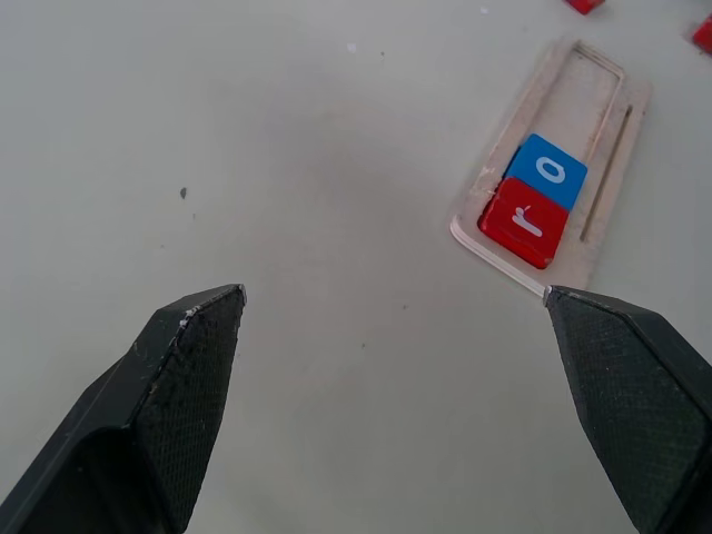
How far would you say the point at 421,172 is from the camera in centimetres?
18.7

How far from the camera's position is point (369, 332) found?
0.491 feet

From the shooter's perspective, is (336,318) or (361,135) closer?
(336,318)

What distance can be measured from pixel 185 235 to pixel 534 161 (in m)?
0.150

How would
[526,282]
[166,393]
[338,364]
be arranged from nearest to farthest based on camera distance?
[166,393]
[338,364]
[526,282]

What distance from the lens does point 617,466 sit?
0.074 metres

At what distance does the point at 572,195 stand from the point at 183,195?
161mm

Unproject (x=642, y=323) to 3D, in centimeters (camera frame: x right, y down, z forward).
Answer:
(4.7, 0.9, 7.2)

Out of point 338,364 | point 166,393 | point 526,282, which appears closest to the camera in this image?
point 166,393

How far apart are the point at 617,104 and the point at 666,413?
228 mm

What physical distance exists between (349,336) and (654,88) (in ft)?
0.792

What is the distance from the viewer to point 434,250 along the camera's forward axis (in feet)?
0.566

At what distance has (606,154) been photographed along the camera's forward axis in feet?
0.712

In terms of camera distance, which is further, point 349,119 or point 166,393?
point 349,119

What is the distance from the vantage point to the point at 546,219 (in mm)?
184

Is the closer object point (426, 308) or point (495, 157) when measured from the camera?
point (426, 308)

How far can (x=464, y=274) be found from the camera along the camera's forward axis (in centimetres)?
17.2

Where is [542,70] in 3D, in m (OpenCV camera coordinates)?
(0.102, -0.108, 0.237)

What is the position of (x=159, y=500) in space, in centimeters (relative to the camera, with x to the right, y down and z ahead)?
(-2.8, 3.3, 6.3)

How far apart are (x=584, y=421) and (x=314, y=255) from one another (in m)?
0.099

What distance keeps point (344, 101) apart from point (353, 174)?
0.036 metres

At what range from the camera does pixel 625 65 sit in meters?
0.258

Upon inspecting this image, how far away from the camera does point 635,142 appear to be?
0.227 metres
